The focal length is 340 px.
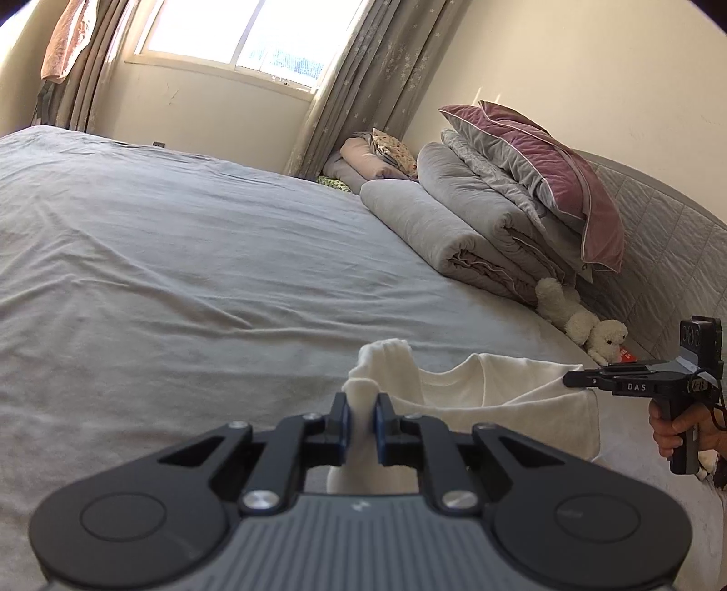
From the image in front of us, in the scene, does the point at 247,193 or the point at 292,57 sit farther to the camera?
the point at 292,57

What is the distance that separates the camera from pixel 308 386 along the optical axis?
11.28 inches

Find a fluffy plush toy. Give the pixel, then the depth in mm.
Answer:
(581, 318), 769 mm

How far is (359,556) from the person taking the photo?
0.151 ft

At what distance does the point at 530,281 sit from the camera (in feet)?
2.894

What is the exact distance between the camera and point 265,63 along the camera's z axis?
5.906 feet

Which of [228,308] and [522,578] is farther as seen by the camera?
[228,308]

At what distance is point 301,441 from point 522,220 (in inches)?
33.04

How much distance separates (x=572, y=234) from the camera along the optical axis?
75.0 centimetres

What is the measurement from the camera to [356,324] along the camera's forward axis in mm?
421

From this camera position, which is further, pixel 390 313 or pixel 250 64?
pixel 250 64

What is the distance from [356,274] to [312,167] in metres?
1.864

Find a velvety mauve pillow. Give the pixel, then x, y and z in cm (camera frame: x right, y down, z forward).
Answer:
[559, 172], at (46.8, -35.0, 64.9)

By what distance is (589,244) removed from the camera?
0.682 m

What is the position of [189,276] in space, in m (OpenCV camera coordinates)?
(-0.198, -0.051, 0.354)

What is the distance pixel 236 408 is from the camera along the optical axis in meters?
0.234

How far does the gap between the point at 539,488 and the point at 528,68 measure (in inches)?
85.05

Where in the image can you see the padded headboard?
(658, 237)

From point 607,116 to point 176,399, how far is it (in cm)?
176.4

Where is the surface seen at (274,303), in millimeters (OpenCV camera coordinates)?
(-99, -21, 383)
